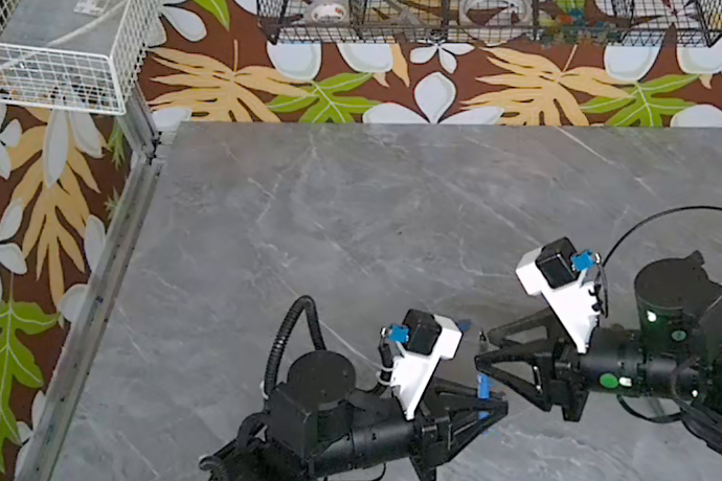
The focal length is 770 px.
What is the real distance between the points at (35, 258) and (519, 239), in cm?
63.8
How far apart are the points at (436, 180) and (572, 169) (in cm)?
21.1
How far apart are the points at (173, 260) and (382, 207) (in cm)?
30.7
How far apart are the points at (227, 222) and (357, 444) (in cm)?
55.9
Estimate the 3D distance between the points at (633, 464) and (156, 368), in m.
0.607
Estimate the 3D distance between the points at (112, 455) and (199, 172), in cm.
45.1
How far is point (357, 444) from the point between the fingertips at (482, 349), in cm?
14.1
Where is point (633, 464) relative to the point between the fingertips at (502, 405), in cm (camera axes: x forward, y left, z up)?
14.6, -15.9, -10.6
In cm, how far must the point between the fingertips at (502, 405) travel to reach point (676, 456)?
27.6
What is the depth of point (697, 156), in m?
1.219
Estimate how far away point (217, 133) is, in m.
1.252
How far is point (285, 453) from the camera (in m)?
0.646
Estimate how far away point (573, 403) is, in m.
0.643
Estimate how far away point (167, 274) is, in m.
1.070
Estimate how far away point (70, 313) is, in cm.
106.1
